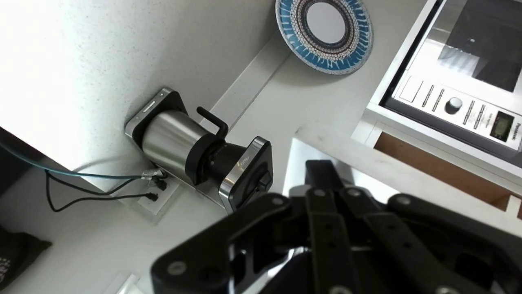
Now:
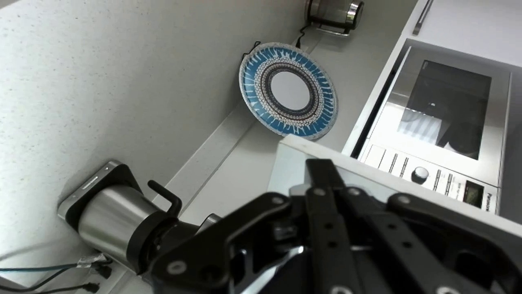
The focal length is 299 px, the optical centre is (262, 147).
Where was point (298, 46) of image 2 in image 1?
out of view
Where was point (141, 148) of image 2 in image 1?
[187, 77]
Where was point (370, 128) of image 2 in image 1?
[408, 61]
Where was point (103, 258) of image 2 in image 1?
[160, 173]
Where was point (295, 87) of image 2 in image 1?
[331, 19]
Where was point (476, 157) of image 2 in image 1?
[511, 90]
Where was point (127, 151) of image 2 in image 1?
[177, 79]
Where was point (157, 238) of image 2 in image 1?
[210, 155]
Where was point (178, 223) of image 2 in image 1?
[227, 144]
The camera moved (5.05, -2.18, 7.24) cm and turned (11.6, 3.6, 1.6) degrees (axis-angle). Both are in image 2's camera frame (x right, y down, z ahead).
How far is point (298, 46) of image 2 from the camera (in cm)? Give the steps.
Match in image 1: out of view, so can't triangulate
Depth by eye ≈ 149.8 cm
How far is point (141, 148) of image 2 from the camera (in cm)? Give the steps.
Match in image 1: (187, 77)
Lens distortion: small
With the camera's turn undone = (187, 77) rotated by (-11.6, -3.6, -1.6) degrees = (168, 140)
Shift in x = 168 − 141 = 27 px
Pixels from centre = 168 − 262 = -94 px
Depth = (focal length × move right − pixels from centre × move ahead) ÷ shift = (299 × 5.05 − (-94) × 7.24) ÷ 27 = (1509.95 − (-680.56)) ÷ 27 = 2190.51 ÷ 27 = 81.1 cm
